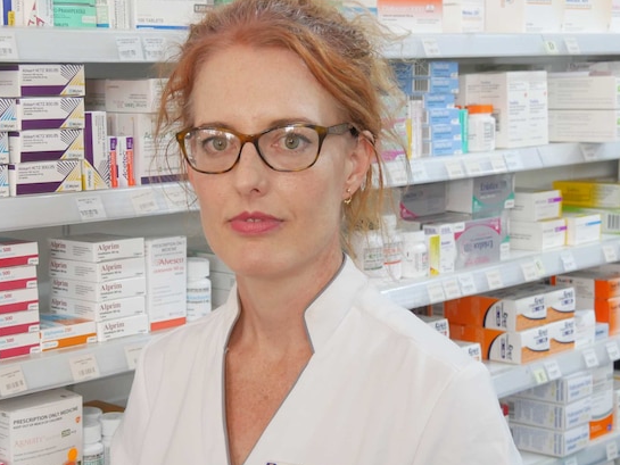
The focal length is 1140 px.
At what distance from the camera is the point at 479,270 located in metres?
3.62

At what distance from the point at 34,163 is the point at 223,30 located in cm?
84

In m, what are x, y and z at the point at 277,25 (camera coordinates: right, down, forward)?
(-0.05, -0.33, 1.83)

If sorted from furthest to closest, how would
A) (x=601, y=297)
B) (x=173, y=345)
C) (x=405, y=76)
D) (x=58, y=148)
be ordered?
(x=601, y=297) > (x=405, y=76) > (x=58, y=148) > (x=173, y=345)

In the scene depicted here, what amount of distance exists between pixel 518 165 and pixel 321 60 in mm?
1908

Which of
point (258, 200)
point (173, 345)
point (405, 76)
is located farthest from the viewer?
point (405, 76)

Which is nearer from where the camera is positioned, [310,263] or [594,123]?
[310,263]

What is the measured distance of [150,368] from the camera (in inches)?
83.8

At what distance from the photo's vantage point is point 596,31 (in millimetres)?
3999

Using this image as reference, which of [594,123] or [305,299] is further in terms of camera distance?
[594,123]

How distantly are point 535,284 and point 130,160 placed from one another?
195 centimetres

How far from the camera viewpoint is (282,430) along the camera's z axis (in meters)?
1.83

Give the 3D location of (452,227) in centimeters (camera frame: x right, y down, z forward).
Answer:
(45, -1, 359)

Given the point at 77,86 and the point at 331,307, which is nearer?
the point at 331,307

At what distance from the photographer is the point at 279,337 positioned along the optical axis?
6.45 ft

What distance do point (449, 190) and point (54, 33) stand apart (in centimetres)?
175

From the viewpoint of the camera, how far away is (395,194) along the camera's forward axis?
2.79 m

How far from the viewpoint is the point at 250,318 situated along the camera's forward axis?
2.01m

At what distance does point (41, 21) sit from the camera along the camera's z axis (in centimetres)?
250

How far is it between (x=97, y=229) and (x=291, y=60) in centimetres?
153

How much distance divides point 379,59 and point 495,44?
1.58 m

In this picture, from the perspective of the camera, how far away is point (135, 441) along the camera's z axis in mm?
2119

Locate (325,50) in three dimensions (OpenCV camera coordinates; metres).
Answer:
(0.03, -0.29, 1.83)
